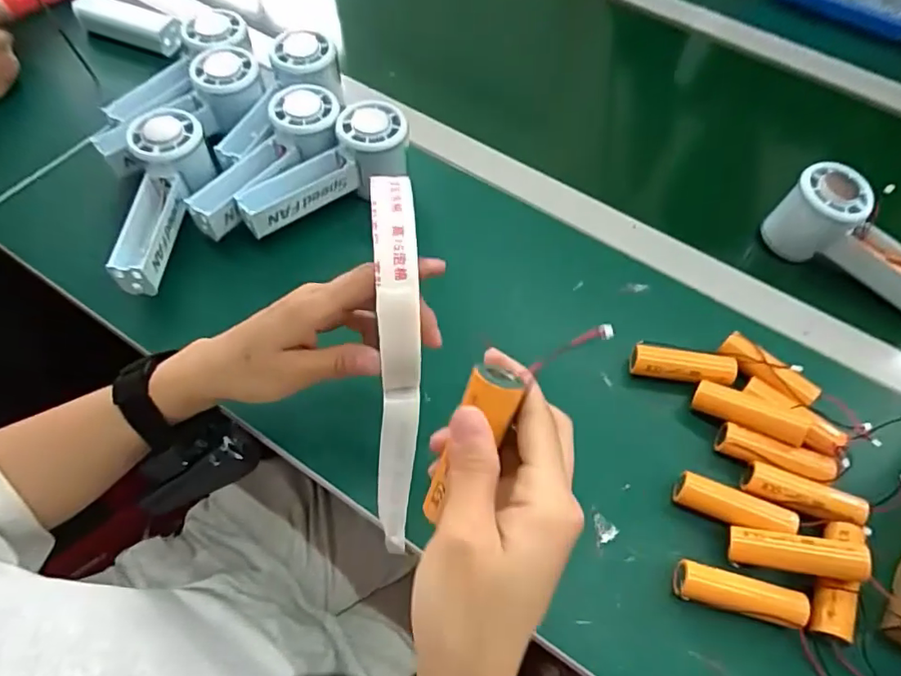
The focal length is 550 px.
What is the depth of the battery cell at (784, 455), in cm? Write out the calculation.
Edges: (718, 437), (838, 476)
Actual size ≈ 8.5 cm
Size in the image = √((838 − 718)² + (476 − 437)²) = 126 px
Distance from the camera = focal length × actual size / size in the image = 550 × 8.5 / 126 = 37.1 cm
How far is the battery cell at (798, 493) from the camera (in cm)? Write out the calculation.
Edges: (748, 476), (868, 518)
Actual size ≈ 8.3 cm
Size in the image = √((868 − 748)² + (518 − 476)²) = 127 px
Distance from the camera = focal length × actual size / size in the image = 550 × 8.3 / 127 = 35.9 cm
